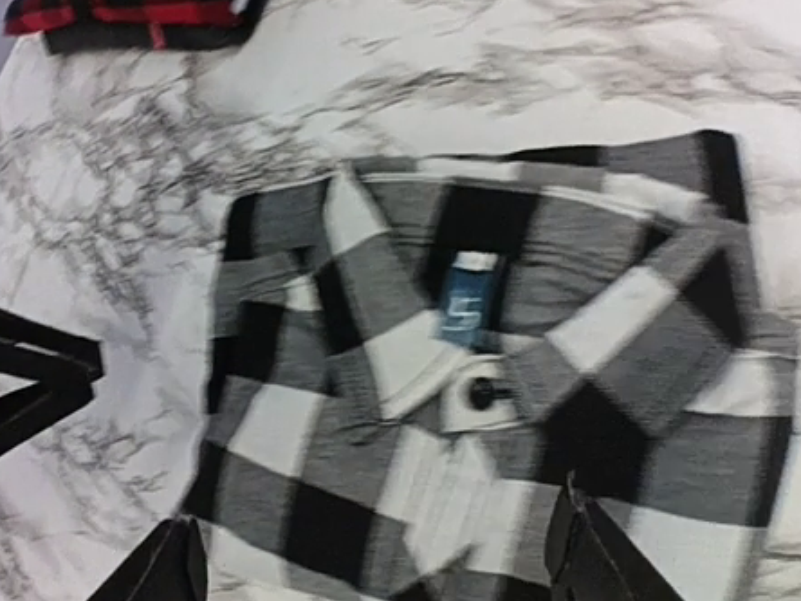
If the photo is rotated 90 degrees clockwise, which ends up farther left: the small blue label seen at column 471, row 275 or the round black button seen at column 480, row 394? The round black button.
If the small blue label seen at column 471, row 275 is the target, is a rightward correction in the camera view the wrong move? No.
